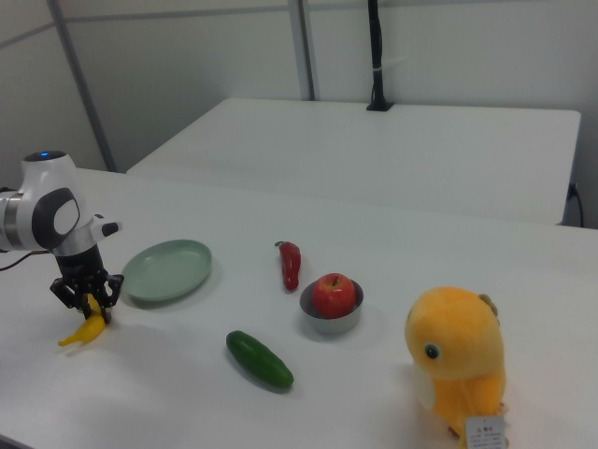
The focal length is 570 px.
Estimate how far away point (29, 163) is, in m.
0.924
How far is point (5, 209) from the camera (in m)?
0.875
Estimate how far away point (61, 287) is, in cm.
108.8
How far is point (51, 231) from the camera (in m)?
0.889
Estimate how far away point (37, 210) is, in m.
0.873
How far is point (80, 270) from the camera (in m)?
1.031
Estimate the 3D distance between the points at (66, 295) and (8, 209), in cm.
27.2
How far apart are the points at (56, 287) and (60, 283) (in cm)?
1.0
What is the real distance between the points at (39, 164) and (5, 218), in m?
0.106
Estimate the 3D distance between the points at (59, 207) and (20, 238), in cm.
7.4
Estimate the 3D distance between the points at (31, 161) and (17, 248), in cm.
14.3
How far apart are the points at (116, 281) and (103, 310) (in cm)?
7.8
